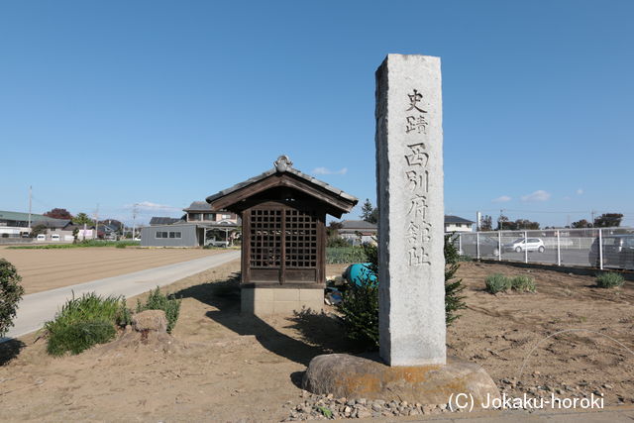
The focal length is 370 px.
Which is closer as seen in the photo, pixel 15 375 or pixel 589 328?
pixel 15 375

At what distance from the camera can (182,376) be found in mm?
4938

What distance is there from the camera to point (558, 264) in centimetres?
1795

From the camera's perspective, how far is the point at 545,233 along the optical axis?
19.1 metres

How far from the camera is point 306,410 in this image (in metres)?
3.76

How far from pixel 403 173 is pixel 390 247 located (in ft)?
2.86

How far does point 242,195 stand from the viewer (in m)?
8.59

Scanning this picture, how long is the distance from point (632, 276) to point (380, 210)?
14.4 m

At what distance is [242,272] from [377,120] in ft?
18.3

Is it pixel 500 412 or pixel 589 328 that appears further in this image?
pixel 589 328

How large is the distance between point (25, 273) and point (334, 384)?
18.7 meters

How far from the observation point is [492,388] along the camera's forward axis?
3.96m

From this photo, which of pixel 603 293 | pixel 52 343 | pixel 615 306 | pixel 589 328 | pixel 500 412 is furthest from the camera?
pixel 603 293

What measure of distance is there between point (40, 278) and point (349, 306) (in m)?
15.2

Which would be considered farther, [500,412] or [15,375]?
[15,375]

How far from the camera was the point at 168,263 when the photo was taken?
2447 cm

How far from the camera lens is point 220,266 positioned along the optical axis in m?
21.0

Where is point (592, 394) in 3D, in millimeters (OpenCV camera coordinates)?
(3135, 2083, 4191)

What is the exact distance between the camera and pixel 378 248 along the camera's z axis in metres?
4.56

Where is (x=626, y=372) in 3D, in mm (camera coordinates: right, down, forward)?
(4138, 2158, 4930)

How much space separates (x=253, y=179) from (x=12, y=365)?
5.23 metres

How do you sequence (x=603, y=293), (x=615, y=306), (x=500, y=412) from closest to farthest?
(x=500, y=412)
(x=615, y=306)
(x=603, y=293)

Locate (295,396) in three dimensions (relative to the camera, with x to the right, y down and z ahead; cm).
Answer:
(-24, 212, 421)
